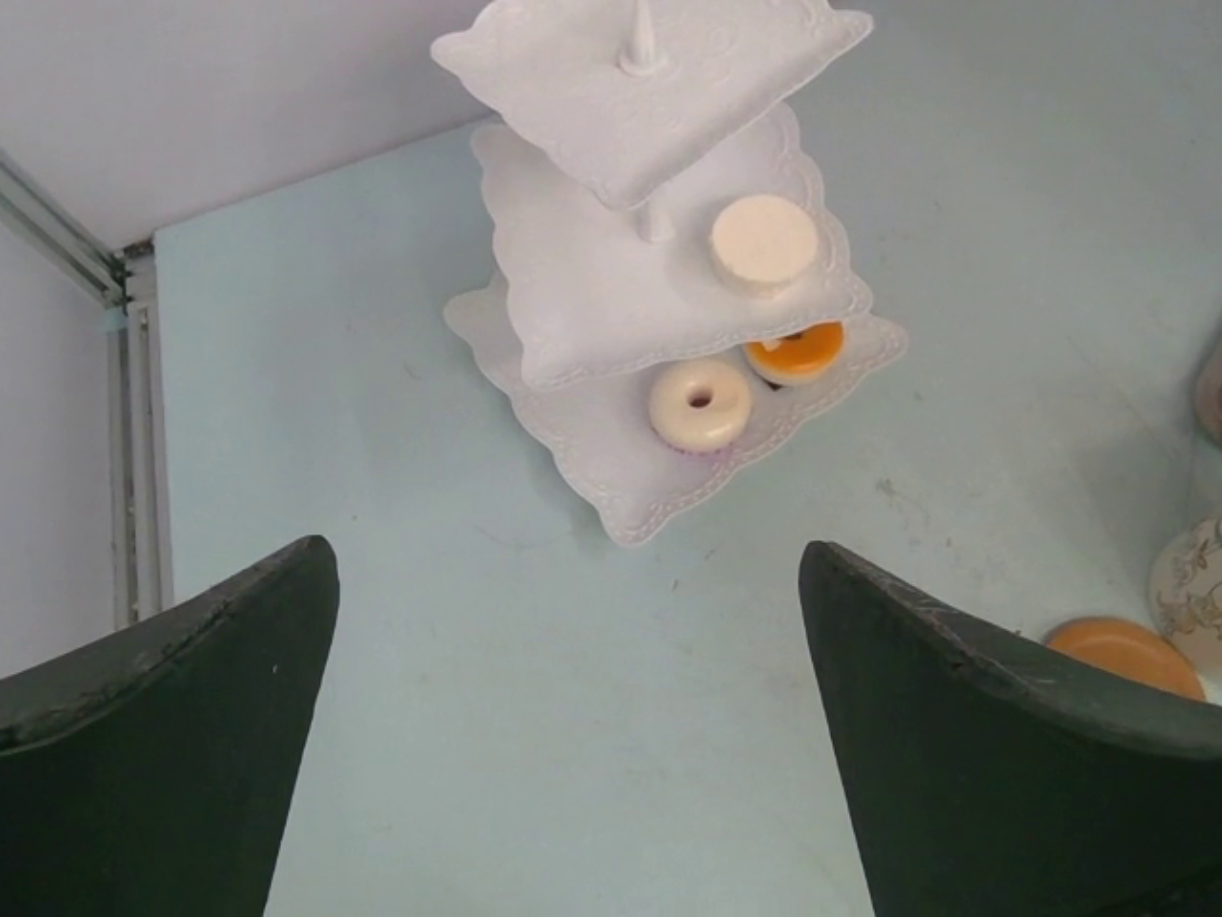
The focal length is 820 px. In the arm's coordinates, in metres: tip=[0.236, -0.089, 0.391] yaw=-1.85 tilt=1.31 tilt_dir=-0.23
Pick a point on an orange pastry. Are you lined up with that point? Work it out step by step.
Orange pastry: pixel (795, 358)
Where the gripper would land if lowered vertically: (677, 746)
Offset right in the picture ≈ 0.092 m
Offset up in the picture ≈ 0.240 m
Picture right, in the arm's axes = (cos(yaw), sin(yaw)) = (cos(-1.85), sin(-1.85)) = (-0.276, -0.961)
Picture up, in the arm's axes = (-sin(yaw), cos(yaw)) = (0.961, -0.276)
Move = offset right × picture right + offset up × picture up = 0.092 × (-0.276, -0.961) + 0.240 × (0.961, -0.276) = (0.205, -0.155) m
New position = tip + move = (0.236, -0.089) + (0.205, -0.155) = (0.441, -0.244) m
Length of the move = √(0.205² + (-0.155)²) = 0.257 m
Lined up (within 0.02 m)? 0.257 ≥ 0.02, so no
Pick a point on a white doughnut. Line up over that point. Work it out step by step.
White doughnut: pixel (699, 405)
Where the gripper would land if lowered vertically: (677, 746)
Offset right in the picture ≈ 0.027 m
Offset up in the picture ≈ 0.216 m
Picture right, in the arm's axes = (cos(yaw), sin(yaw)) = (cos(-1.85), sin(-1.85)) = (-0.276, -0.961)
Picture up, in the arm's axes = (-sin(yaw), cos(yaw)) = (0.961, -0.276)
Move = offset right × picture right + offset up × picture up = 0.027 × (-0.276, -0.961) + 0.216 × (0.961, -0.276) = (0.200, -0.086) m
New position = tip + move = (0.236, -0.089) + (0.200, -0.086) = (0.436, -0.175) m
Length of the move = √(0.200² + (-0.086)²) = 0.218 m
Lined up before the move (within 0.02 m)? 0.218 ≥ 0.02, so no
